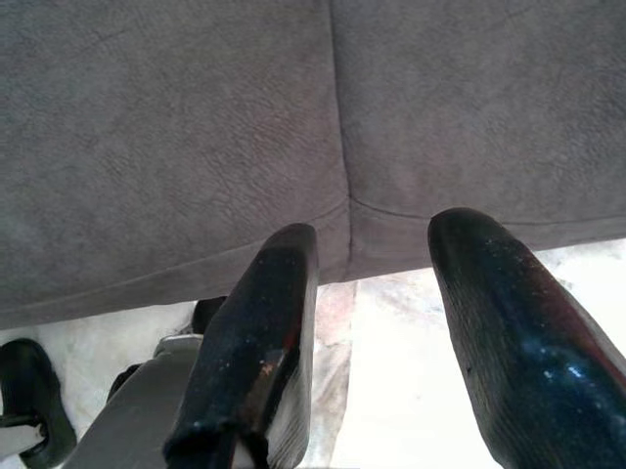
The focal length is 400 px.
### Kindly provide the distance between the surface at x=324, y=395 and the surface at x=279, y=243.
Approx. 633 mm

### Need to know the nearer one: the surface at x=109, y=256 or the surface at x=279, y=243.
The surface at x=279, y=243

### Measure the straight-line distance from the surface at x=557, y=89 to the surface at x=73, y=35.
Approx. 271 mm

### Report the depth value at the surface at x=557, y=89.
Approx. 244 mm

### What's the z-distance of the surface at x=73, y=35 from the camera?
Approx. 183 mm

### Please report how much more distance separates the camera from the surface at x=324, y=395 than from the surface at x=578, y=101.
Approx. 394 mm

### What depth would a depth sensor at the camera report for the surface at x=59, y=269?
Approx. 236 mm

